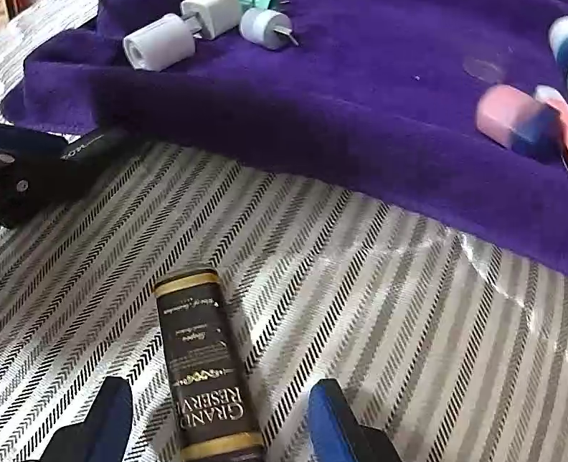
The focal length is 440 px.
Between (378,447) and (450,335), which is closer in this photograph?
(378,447)

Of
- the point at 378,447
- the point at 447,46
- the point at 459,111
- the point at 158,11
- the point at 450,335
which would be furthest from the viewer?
the point at 158,11

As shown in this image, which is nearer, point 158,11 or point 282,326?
point 282,326

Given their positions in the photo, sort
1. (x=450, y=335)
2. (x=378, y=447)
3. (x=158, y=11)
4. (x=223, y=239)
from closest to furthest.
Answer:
(x=378, y=447)
(x=450, y=335)
(x=223, y=239)
(x=158, y=11)

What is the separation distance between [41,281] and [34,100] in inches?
4.75

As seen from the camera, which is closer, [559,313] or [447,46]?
[559,313]

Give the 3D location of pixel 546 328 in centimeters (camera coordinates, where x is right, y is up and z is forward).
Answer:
(9.2, -3.1, 13.0)

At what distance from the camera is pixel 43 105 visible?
212 mm

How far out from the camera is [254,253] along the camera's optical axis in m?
0.157

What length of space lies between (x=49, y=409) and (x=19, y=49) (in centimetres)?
34.1

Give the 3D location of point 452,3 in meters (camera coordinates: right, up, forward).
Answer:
(0.122, 0.159, 0.263)

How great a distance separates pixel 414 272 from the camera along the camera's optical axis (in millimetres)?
148

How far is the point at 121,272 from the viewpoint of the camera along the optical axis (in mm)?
155

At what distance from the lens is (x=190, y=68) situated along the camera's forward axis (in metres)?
0.236

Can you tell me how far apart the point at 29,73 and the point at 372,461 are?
24.2 cm

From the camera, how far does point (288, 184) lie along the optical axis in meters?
0.177

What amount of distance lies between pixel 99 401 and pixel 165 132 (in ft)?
0.414

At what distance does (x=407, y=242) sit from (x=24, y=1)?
81.7 cm

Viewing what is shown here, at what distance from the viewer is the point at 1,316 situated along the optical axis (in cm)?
14.4

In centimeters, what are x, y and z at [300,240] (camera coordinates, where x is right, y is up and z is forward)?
(0.6, -0.3, 15.9)

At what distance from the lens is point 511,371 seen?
4.83 inches

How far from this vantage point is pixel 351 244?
0.515 ft

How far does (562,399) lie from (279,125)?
13.6 cm
